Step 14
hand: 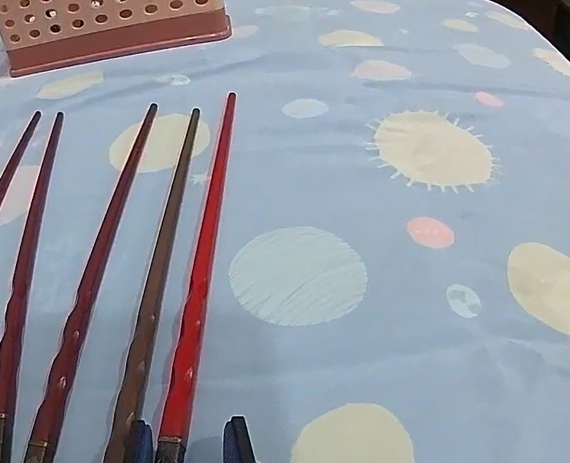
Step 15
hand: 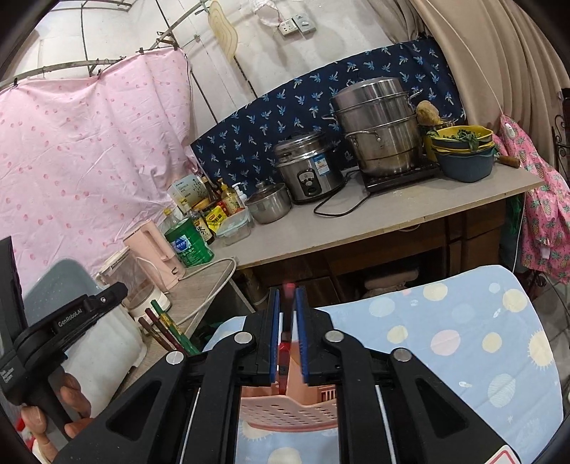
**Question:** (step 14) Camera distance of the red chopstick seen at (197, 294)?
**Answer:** About 0.161 m.

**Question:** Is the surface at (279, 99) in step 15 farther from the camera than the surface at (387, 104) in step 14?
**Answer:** Yes.

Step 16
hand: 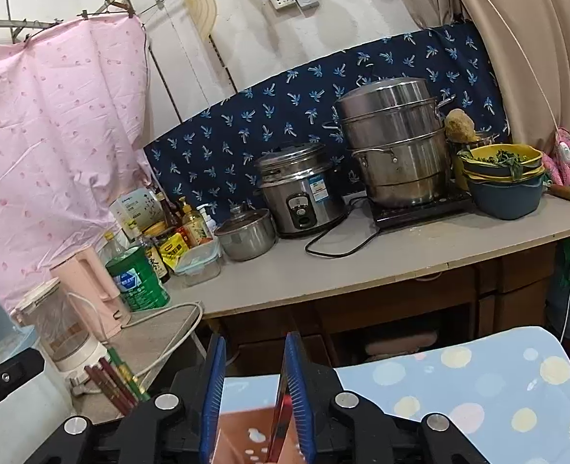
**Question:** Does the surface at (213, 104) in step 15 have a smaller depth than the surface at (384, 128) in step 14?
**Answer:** No.

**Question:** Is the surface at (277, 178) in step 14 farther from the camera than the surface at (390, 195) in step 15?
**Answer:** No.

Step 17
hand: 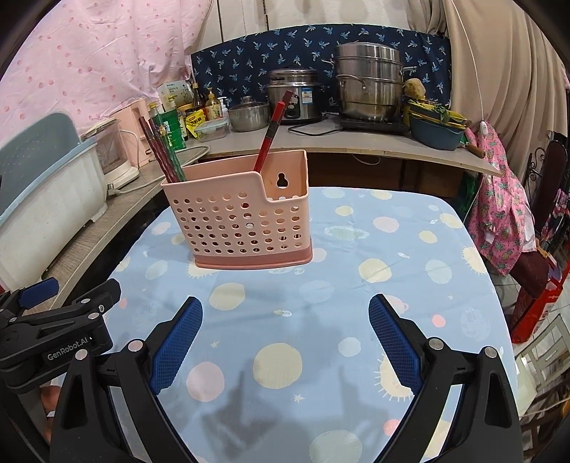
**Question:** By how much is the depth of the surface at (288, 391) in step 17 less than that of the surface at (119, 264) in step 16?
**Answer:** 0.546 m.

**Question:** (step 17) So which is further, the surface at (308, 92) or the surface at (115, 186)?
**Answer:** The surface at (308, 92).

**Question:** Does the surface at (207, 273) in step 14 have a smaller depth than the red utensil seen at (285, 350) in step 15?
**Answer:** No.

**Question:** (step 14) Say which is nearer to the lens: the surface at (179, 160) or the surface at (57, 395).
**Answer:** The surface at (57, 395).

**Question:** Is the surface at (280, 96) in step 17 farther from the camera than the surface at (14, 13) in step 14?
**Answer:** Yes.

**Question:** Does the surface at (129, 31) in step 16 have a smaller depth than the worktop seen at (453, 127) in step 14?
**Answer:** No.

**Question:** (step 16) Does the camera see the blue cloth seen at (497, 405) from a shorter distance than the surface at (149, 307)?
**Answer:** Yes.

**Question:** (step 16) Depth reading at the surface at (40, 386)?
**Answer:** About 0.321 m.

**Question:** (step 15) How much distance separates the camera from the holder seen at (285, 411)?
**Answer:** About 0.184 m.

